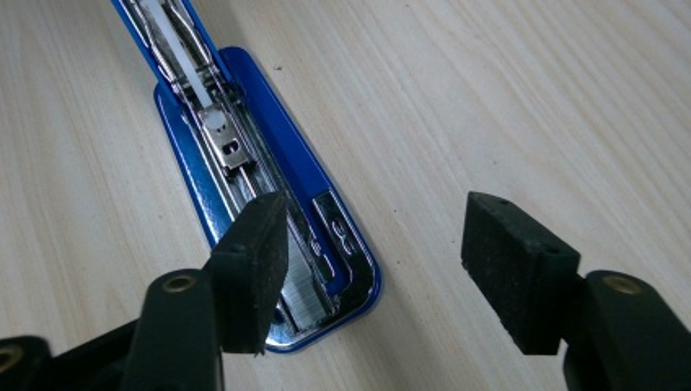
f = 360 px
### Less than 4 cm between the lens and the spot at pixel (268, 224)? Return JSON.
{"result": false}

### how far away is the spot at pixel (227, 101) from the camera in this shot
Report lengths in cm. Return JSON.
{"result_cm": 14.0}

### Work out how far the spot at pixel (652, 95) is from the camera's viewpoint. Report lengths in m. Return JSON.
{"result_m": 0.166}

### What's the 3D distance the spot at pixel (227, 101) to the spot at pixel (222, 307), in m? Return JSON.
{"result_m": 0.094}

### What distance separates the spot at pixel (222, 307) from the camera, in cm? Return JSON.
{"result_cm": 7.0}

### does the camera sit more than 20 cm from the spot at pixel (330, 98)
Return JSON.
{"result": false}

